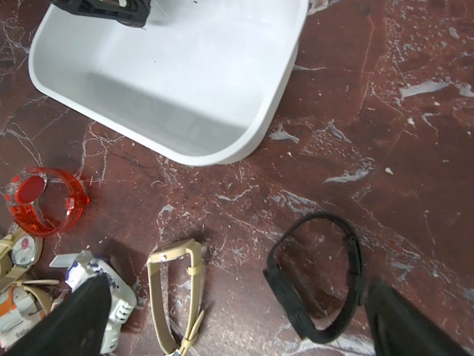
Q: Hey, is the beige watch at <174, 351> within 260 millimetres of your fingertips right now?
A: yep
